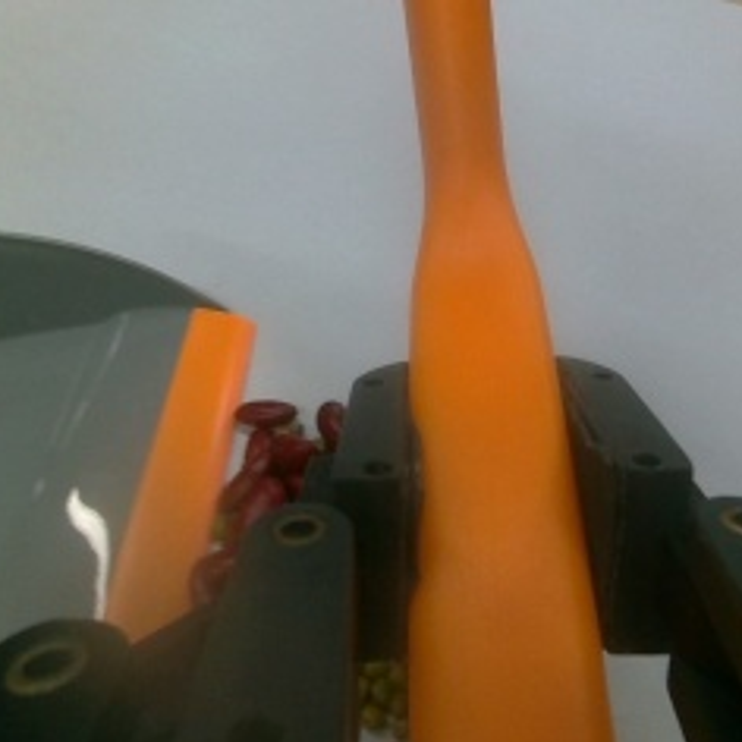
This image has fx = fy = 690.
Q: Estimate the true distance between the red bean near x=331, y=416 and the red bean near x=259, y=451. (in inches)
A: 0.8 inches
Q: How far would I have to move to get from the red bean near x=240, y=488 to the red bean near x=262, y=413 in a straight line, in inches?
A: 0.9 inches
